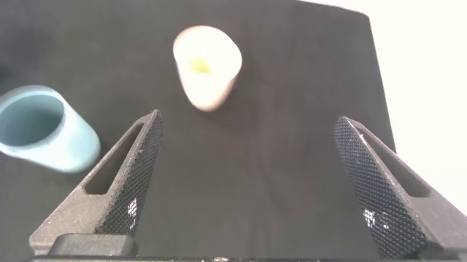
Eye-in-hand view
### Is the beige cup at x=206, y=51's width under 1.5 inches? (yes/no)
no

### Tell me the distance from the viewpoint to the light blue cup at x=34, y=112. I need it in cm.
Around 26.8 centimetres.

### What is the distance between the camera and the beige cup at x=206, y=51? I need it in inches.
That's 12.8 inches.

